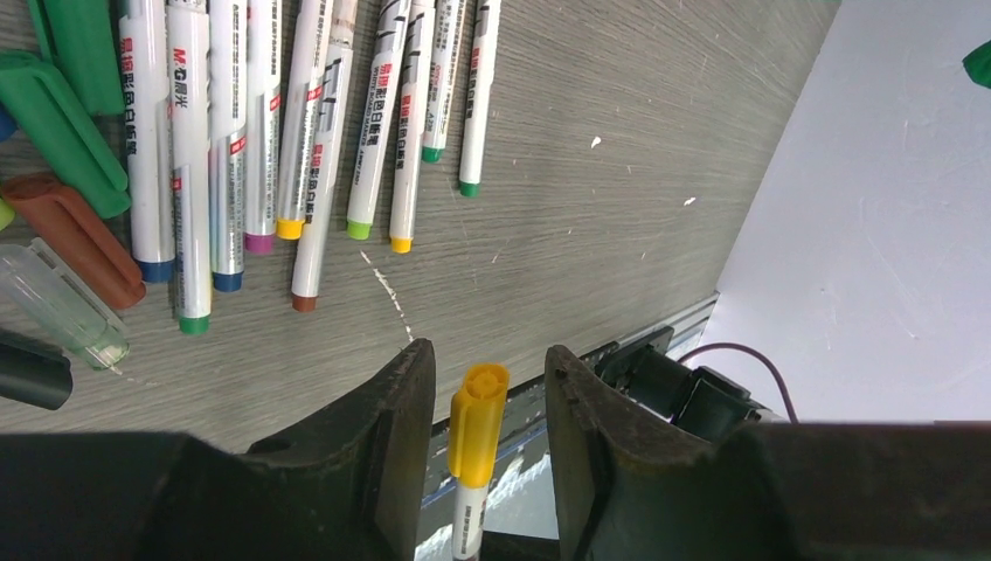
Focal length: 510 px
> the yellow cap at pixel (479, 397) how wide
0.013 m
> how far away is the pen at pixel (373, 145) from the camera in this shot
0.190 m
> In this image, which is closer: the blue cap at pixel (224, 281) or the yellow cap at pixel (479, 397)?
the yellow cap
